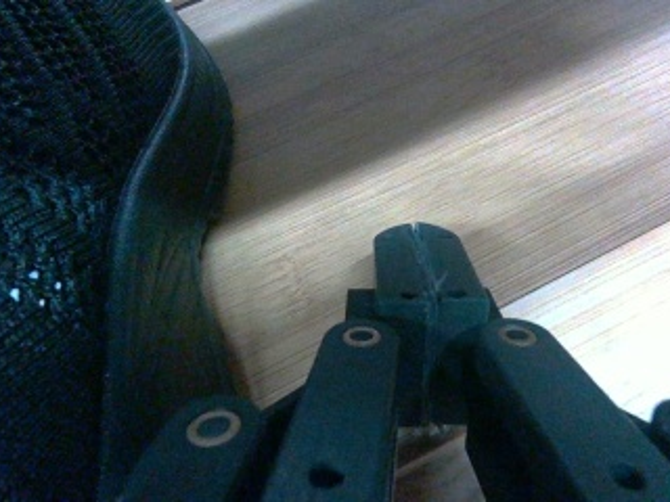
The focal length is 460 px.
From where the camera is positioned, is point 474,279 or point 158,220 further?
point 158,220

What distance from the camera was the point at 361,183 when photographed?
13.6cm

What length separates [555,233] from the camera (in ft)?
0.372

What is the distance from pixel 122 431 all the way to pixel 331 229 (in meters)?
0.072

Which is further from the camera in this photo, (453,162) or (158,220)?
(453,162)

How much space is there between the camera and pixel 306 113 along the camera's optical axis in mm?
157

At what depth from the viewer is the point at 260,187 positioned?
0.145m

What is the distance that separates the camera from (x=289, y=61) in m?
0.172

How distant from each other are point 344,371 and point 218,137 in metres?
0.110

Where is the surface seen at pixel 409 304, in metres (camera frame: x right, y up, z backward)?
(0.013, -0.009, -0.076)

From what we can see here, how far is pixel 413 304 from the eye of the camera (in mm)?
75

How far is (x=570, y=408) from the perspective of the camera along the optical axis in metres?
0.054

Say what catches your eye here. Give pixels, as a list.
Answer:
- dark mesh shoe (42, 210)

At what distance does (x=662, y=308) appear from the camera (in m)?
0.098

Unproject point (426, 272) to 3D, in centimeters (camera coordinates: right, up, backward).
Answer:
(1.7, -0.4, -8.3)

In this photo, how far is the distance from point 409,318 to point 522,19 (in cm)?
13.5

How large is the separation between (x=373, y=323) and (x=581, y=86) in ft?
0.368

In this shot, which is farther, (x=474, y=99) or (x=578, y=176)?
(x=474, y=99)
